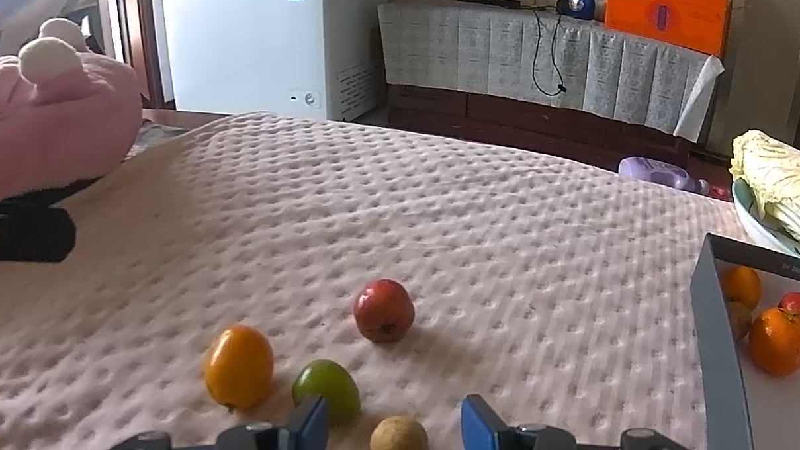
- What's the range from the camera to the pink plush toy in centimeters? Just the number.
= 34.3
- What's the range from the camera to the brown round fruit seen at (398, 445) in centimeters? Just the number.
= 18.3
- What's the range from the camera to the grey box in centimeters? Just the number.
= 19.4
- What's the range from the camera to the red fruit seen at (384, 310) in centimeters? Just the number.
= 24.2
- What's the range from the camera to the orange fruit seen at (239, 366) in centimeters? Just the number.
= 20.6
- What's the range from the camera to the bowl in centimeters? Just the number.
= 30.1
